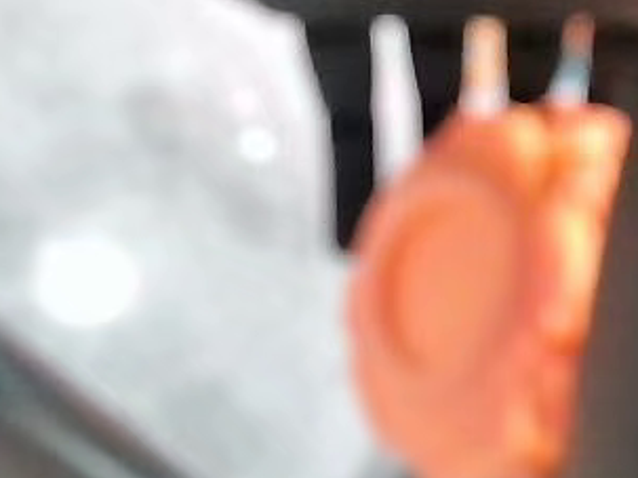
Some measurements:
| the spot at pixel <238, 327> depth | 65.7 cm. |
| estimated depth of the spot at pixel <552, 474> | 8.3 cm. |
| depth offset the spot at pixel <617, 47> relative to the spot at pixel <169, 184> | -54.2 cm. |
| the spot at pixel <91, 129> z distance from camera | 60.9 cm. |
